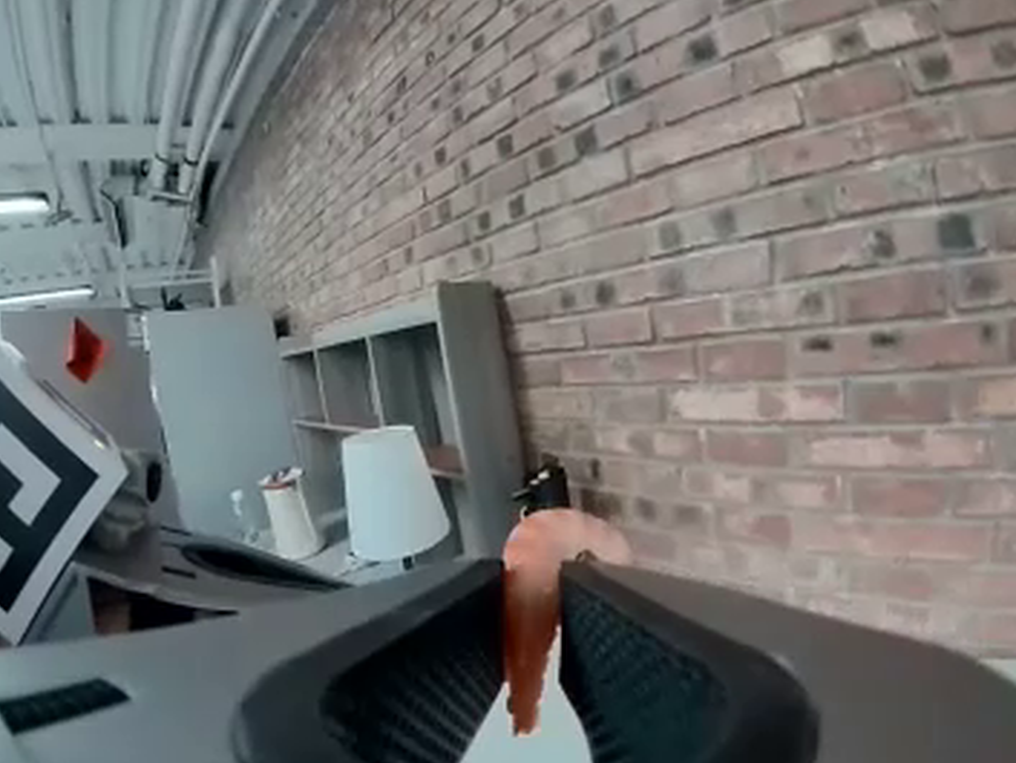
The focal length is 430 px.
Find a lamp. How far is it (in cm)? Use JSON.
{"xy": [392, 502], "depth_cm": 59.5}
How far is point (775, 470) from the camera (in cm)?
50.5
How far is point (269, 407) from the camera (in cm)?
154.0
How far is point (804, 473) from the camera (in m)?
0.48
